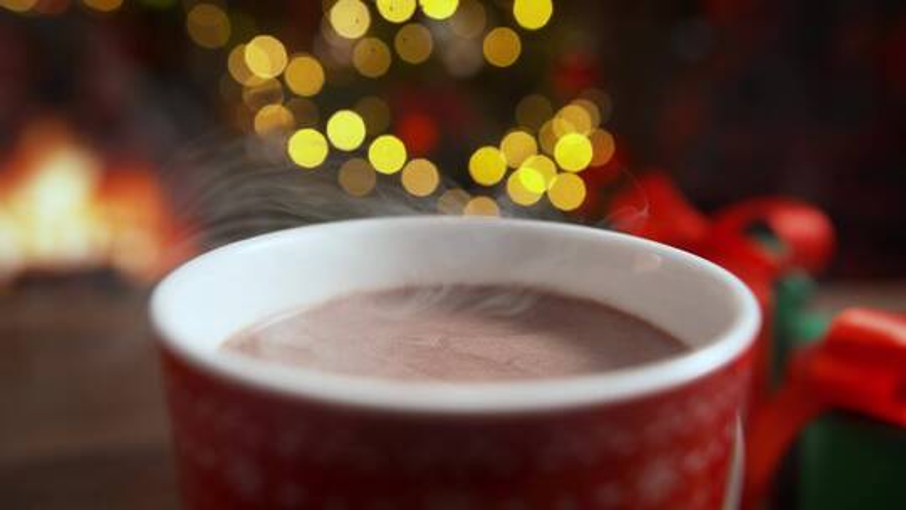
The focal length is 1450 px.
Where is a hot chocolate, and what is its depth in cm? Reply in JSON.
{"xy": [458, 336], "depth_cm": 24.2}
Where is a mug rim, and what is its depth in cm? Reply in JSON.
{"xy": [462, 388], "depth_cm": 18.7}
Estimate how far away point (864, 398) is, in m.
0.289
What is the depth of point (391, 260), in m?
0.263
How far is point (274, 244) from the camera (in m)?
0.245
